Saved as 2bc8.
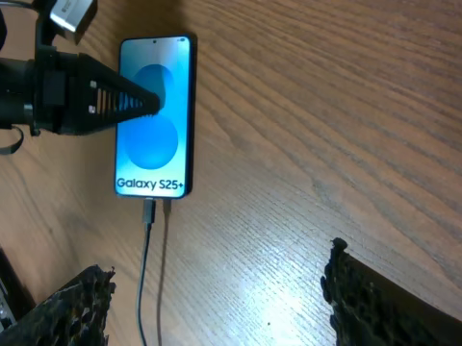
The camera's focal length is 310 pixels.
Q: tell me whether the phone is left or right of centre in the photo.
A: left
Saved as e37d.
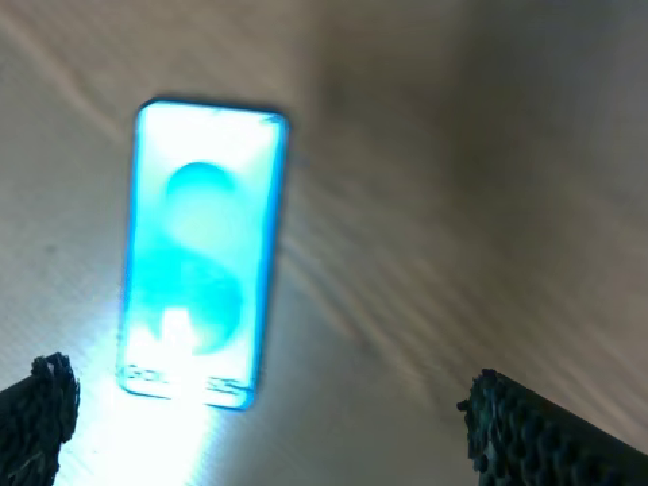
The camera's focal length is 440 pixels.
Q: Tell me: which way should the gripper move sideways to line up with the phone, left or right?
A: left
